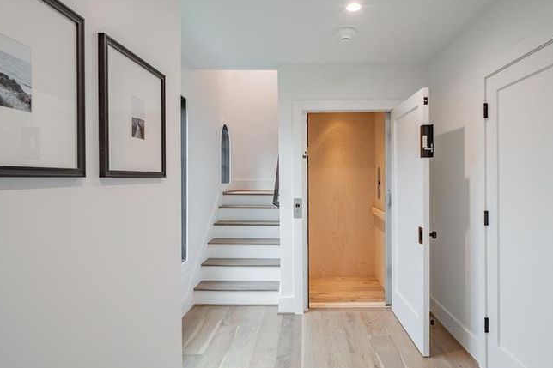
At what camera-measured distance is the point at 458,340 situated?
8.20 ft

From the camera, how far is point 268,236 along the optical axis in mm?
4051

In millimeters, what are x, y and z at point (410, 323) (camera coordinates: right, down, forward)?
(1093, 1138, 2642)

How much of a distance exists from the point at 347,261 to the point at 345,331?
174cm

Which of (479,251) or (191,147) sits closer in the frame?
(479,251)

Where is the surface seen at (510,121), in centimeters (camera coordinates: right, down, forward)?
(135, -36, 182)

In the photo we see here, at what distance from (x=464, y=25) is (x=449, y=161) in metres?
1.02

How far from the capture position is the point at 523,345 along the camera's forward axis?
174 centimetres

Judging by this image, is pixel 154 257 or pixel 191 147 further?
pixel 191 147

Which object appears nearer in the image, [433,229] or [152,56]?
[152,56]

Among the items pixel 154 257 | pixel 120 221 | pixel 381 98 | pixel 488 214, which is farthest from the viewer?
pixel 381 98

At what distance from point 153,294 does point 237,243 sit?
265 cm

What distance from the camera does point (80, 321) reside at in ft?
2.91

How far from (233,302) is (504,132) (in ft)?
9.21

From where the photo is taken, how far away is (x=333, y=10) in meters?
2.18

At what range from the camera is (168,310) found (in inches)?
54.4

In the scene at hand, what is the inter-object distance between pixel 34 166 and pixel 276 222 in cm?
350

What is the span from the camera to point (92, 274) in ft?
3.06

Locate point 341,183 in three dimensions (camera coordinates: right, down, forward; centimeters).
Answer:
(89, -1, 447)

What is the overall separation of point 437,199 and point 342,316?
1.39 m

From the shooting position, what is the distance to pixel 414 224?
2.58 meters

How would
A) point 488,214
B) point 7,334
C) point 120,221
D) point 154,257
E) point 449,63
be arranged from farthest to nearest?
point 449,63
point 488,214
point 154,257
point 120,221
point 7,334

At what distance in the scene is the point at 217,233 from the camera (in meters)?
4.16
